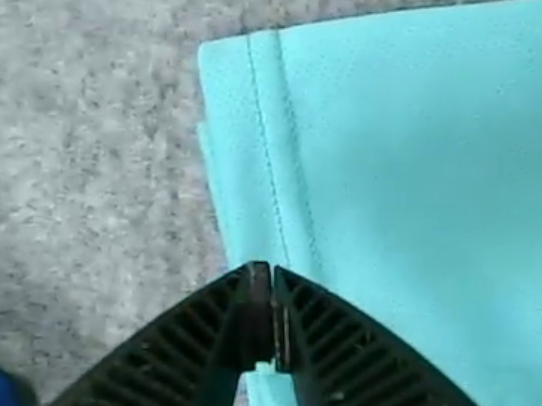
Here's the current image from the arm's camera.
farther from lens, the spot at pixel (313, 98) or the spot at pixel (334, 321): the spot at pixel (313, 98)
farther from lens, the spot at pixel (219, 379) or the spot at pixel (185, 275): the spot at pixel (185, 275)
farther from lens, the spot at pixel (434, 78) or the spot at pixel (26, 394): the spot at pixel (26, 394)
range the spot at pixel (219, 379) to the spot at pixel (313, 98): 0.073 m
estimated depth of the spot at pixel (308, 305): 0.114 m
the spot at pixel (26, 394) to the spot at pixel (185, 275) dist: 0.055 m
